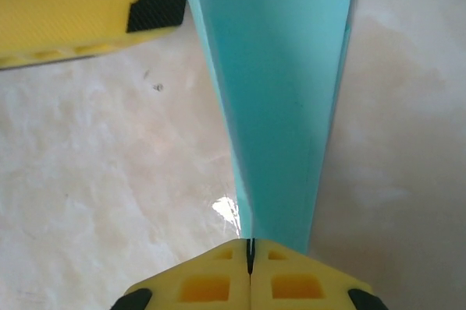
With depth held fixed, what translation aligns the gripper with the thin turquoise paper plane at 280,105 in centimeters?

right: 1.1 centimeters, up: 3.6 centimeters

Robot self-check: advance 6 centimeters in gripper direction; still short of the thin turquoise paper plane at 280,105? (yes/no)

no

